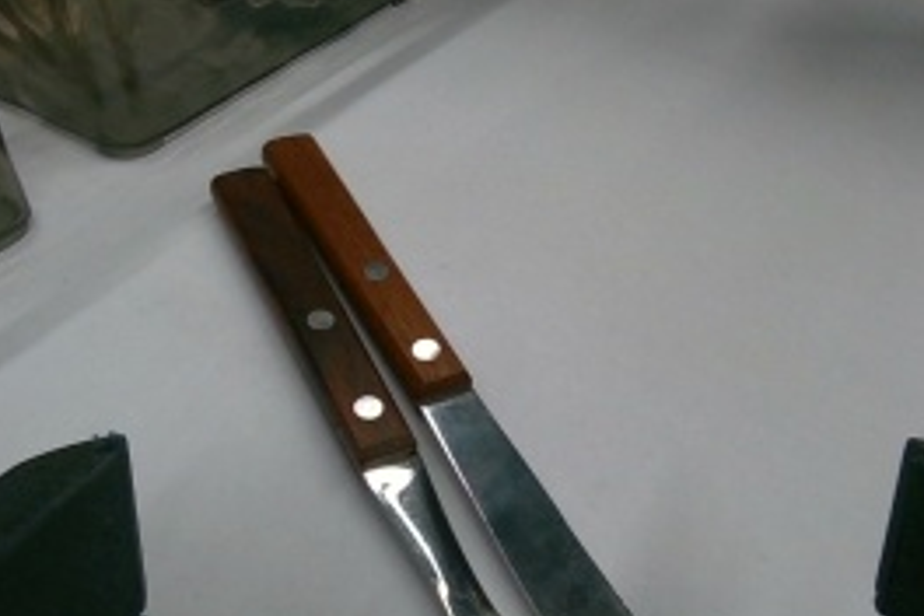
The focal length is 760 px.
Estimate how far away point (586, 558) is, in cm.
13.9
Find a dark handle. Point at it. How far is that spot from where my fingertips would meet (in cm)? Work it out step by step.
Where the fingertips would meet: pixel (510, 456), depth ≈ 11.2 cm
Dark handle: pixel (365, 418), depth ≈ 15.0 cm
Forward = object depth − fingertip depth = 15.0 − 11.2 = 3.8 cm
Right of the fingertips ≈ -2.5 cm
Down from the fingertips ≈ -0.5 cm
Total distance = √(forward² + right² + down²) = √(3.8² + (-2.5)² + (-0.5)²) = 4.6 cm
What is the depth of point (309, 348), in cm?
16.1
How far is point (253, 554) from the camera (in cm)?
13.9
